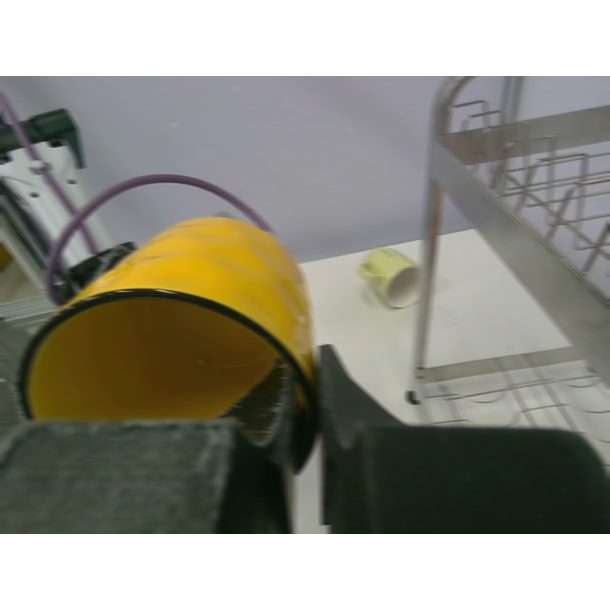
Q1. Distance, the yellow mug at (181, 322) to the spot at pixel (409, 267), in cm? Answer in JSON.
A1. {"result_cm": 53.5}

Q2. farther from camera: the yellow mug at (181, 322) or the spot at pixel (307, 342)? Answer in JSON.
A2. {"result": "yellow mug at (181, 322)"}

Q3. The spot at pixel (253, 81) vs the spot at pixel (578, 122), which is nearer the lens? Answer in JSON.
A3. {"result": "spot at pixel (578, 122)"}

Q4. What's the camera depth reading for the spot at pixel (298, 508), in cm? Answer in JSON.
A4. {"result_cm": 46.3}

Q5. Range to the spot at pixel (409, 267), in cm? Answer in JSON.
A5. {"result_cm": 65.8}

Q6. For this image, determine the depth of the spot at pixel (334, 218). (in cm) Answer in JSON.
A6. {"result_cm": 89.6}

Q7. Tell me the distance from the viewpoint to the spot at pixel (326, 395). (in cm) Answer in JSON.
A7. {"result_cm": 9.3}

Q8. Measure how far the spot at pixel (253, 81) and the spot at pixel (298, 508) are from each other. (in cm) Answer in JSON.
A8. {"result_cm": 69.1}

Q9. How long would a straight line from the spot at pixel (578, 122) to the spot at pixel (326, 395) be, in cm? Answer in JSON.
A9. {"result_cm": 33.6}

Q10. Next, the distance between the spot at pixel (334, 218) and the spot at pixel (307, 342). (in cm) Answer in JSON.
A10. {"result_cm": 80.3}

